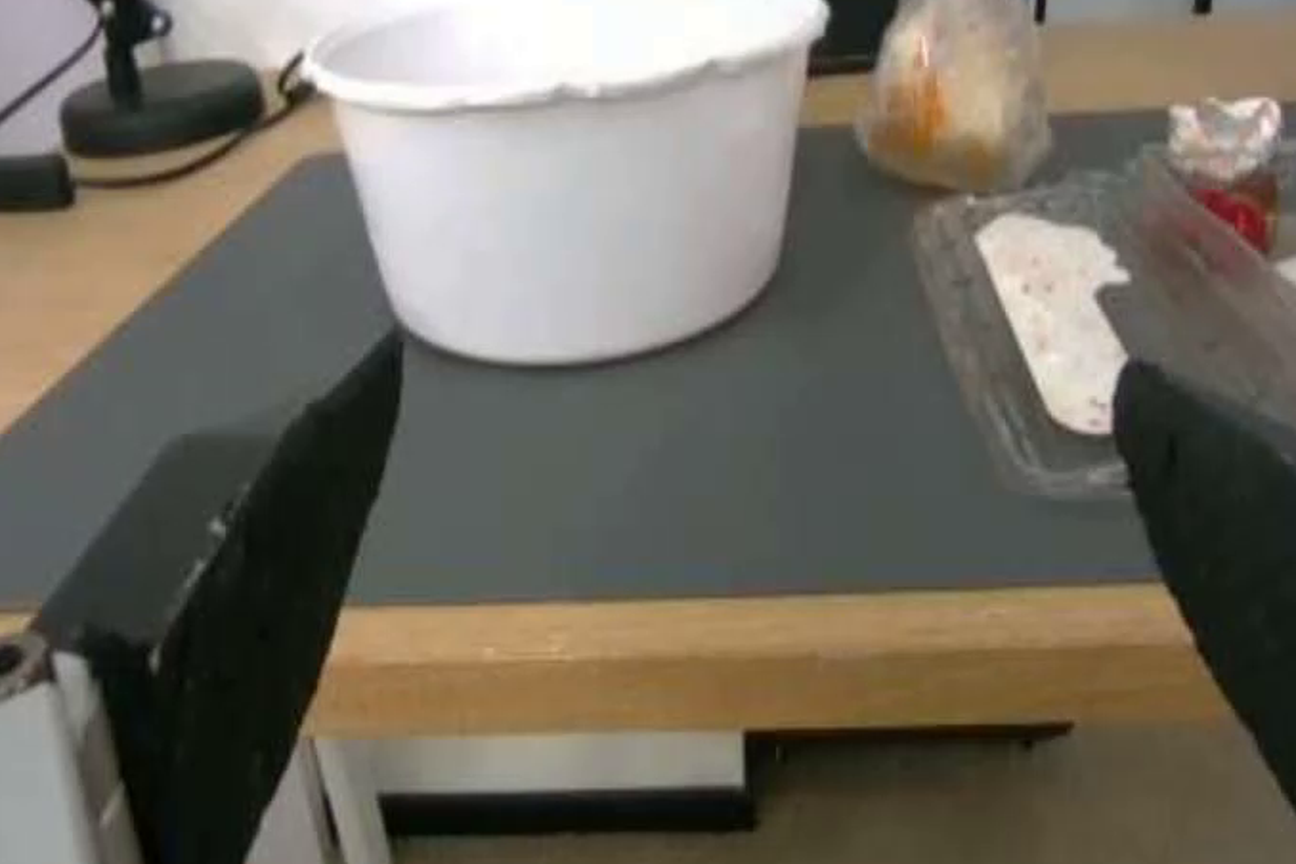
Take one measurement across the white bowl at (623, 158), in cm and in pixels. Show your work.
Real span ≈ 17.8 cm
Endpoints: (365, 219), (795, 119)
Apparent span = √((795 − 365)² + (219 − 119)²) = 441 px
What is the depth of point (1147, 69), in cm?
68.1
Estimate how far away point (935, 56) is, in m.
0.473
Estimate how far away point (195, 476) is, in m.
0.091
